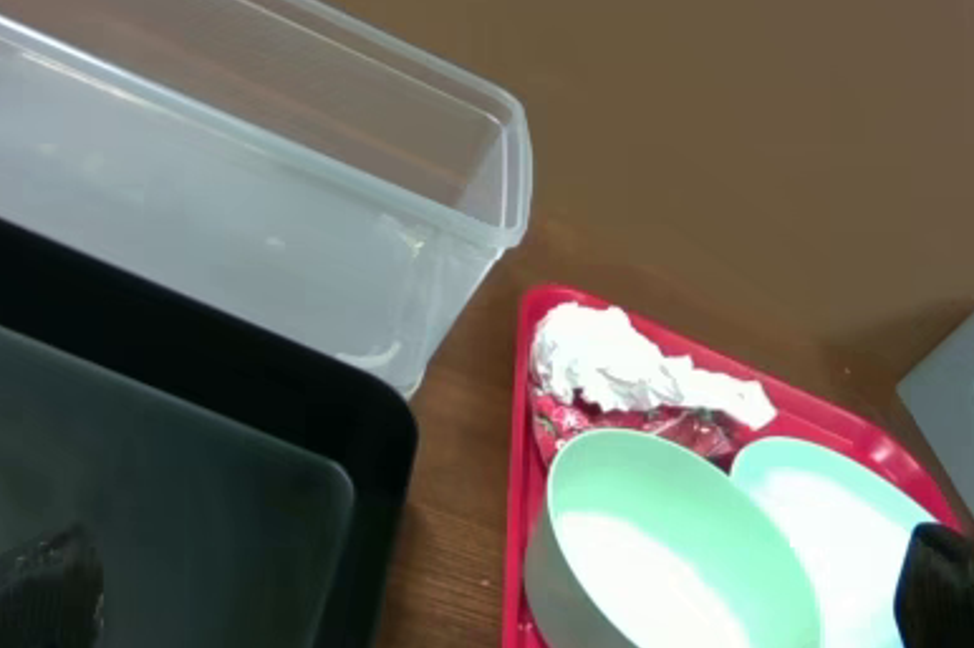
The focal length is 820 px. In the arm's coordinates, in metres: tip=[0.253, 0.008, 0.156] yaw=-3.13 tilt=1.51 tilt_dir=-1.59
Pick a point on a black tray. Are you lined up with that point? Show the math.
Black tray: pixel (1, 450)
Spot straight below the gripper: below the picture
Offset right in the picture ≈ -0.102 m
Offset up in the picture ≈ 0.136 m
Picture right, in the arm's axes = (cos(yaw), sin(yaw)) = (cos(-3.13), sin(-3.13)) = (-1.000, -0.012)
Picture up, in the arm's axes = (-sin(yaw), cos(yaw)) = (0.012, -1.000)
Move = offset right × picture right + offset up × picture up = -0.102 × (-1.000, -0.012) + 0.136 × (0.012, -1.000) = (0.104, -0.135) m
New position = tip + move = (0.253, 0.008) + (0.104, -0.135) = (0.357, -0.127) m
Length of the move = √(0.104² + (-0.135)²) = 0.170 m
Lined up (within 0.02 m)? 0.170 ≥ 0.02, so no
